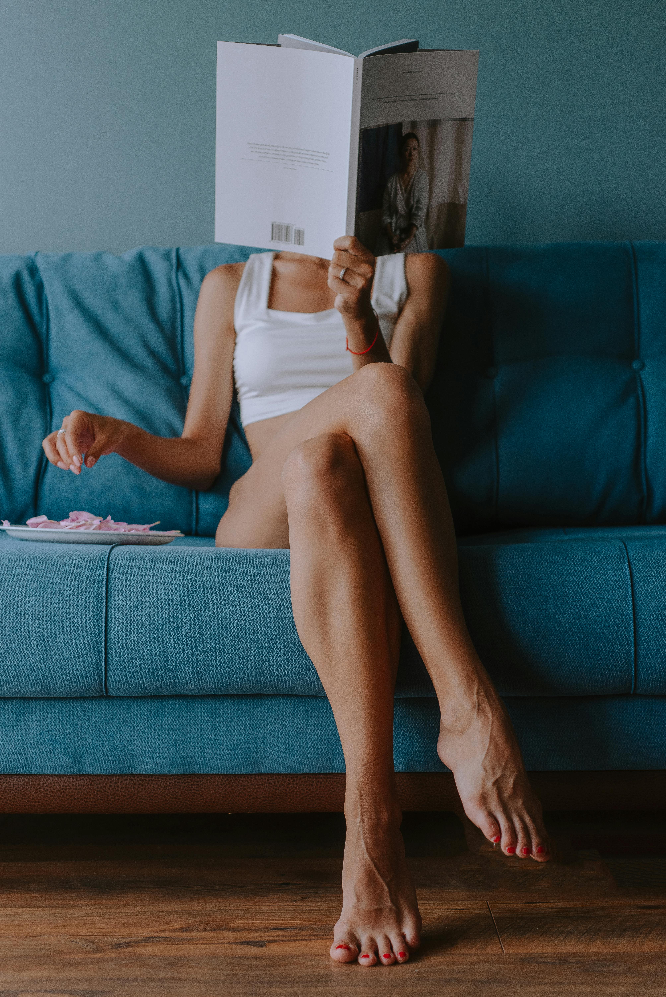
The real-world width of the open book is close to 0.37 m.
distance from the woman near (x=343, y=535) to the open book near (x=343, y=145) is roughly 0.57 m
